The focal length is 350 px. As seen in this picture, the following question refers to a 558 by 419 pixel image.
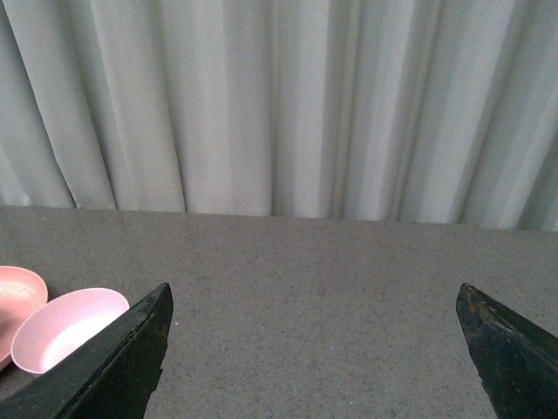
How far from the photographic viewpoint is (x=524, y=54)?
0.551 metres

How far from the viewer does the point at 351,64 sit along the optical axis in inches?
22.94

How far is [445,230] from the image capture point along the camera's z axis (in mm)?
654

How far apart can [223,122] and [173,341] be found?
1.170 ft

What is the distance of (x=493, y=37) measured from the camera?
0.512m

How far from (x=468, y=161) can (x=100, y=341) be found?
26.82 inches

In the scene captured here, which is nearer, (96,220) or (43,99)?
(43,99)

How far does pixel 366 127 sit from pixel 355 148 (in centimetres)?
5.0

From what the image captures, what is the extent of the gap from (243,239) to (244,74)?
0.908ft

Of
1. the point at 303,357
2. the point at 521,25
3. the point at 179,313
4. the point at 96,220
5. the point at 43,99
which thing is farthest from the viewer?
the point at 96,220

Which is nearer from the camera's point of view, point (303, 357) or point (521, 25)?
point (303, 357)

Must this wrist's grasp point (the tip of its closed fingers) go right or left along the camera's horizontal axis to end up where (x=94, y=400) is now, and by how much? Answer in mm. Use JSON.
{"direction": "left", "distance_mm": 43}

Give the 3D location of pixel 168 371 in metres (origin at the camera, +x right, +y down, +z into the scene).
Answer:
(-0.128, 0.181, 0.397)

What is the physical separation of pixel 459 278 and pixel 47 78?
2.370ft

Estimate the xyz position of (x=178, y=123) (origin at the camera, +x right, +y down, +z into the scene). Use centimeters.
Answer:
(-18.0, -16.0, 61.5)

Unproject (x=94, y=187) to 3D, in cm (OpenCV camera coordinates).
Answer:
(-36.0, -5.2, 67.2)

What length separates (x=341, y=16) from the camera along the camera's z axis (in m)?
0.524

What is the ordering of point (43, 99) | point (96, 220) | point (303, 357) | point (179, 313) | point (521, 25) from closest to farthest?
point (303, 357)
point (179, 313)
point (521, 25)
point (43, 99)
point (96, 220)

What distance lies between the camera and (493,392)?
3.34 inches

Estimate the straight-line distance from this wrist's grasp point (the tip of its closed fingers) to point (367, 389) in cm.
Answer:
33.9

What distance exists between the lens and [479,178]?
67.9 cm

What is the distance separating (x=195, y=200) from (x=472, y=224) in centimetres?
57.4

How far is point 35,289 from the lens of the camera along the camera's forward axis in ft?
1.580

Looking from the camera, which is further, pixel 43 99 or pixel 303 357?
pixel 43 99

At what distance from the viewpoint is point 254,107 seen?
0.584m

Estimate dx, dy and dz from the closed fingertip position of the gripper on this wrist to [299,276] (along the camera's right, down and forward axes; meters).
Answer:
(0.023, 0.074, 0.437)

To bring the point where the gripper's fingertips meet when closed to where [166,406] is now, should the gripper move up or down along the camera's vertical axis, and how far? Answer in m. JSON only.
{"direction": "down", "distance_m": 0.180}
